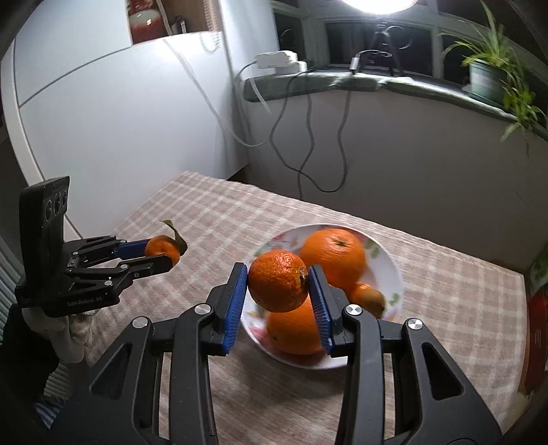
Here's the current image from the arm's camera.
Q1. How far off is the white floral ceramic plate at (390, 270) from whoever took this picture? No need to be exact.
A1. 8 inches

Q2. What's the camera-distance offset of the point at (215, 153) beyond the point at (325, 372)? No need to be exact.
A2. 19 inches

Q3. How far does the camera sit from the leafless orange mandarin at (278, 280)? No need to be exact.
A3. 4 inches

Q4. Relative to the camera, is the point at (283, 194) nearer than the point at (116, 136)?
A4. No

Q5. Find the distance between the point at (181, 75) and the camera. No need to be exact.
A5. 17 inches

